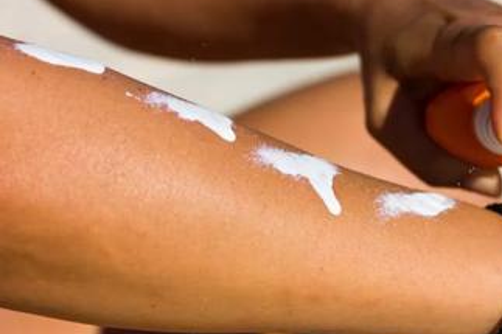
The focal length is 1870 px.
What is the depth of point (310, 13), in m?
0.959
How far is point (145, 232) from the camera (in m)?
0.713
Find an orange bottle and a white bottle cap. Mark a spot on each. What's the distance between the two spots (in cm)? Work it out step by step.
Orange bottle: pixel (468, 126), depth: about 85.8 cm
White bottle cap: pixel (488, 129), depth: about 83.5 cm
Difference in the image plane: about 0.8 cm
Depth difference = 85.8 - 83.5 = 2.3 cm
Total distance = sqrt(difference in the image plane^2 + depth difference^2) = sqrt(0.8^2 + 2.3^2) = 2.4 cm
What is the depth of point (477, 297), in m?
0.783
